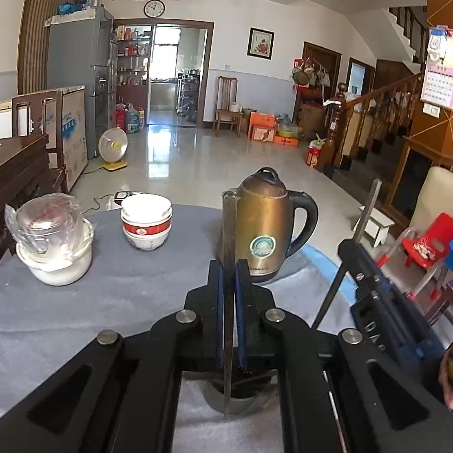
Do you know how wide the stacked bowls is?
113 millimetres
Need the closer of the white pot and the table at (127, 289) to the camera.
the white pot
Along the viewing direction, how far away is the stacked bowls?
518 millimetres
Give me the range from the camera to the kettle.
478 millimetres
